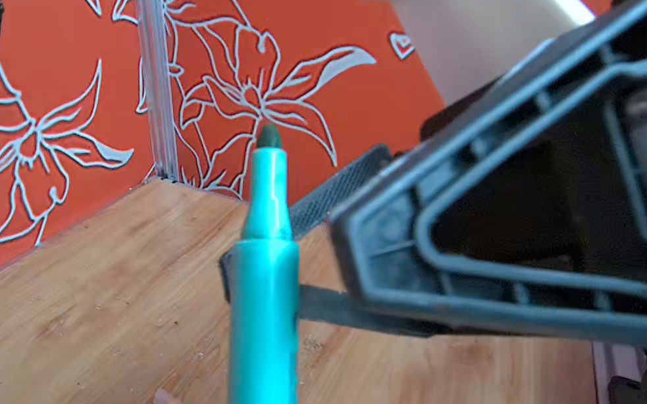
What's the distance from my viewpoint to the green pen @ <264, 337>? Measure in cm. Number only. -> 8.6
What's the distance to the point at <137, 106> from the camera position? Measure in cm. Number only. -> 79.5
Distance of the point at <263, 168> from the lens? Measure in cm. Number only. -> 9.7
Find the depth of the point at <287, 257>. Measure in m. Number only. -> 0.092
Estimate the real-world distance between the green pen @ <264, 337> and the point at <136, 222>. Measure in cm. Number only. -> 66.4
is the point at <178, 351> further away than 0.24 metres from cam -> Yes
